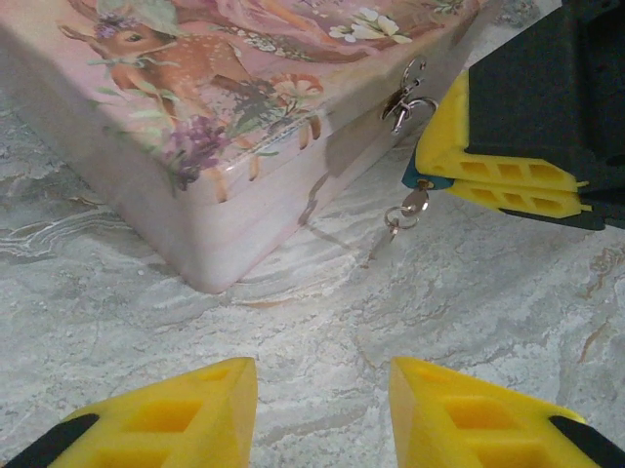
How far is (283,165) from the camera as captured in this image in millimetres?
138

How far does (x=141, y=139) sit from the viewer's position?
114 millimetres

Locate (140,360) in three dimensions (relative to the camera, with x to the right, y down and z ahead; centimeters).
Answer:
(-7.4, 5.2, 15.9)

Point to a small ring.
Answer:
[395,223]

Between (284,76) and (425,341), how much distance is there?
0.136m

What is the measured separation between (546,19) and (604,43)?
20 mm

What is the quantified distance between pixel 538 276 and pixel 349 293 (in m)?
0.116

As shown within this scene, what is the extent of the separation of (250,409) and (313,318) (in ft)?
0.310

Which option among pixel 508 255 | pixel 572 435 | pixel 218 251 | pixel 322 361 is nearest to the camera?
pixel 572 435

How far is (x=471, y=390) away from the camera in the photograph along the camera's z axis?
0.235ft

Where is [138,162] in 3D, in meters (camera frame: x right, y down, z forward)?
(-0.058, -0.023, 0.124)

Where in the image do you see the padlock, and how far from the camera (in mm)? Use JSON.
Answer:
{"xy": [411, 178], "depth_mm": 169}

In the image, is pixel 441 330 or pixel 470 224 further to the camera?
pixel 470 224

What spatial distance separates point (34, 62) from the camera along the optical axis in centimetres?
13.4

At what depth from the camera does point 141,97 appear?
121 millimetres

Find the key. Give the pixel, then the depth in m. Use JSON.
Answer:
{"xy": [414, 203], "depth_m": 0.171}

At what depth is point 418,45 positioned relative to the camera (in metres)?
0.171

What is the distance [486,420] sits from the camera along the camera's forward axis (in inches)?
2.83

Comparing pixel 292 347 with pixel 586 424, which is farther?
pixel 292 347

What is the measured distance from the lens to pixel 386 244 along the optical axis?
0.700 ft

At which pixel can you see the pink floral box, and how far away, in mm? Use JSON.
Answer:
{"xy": [185, 117], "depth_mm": 120}
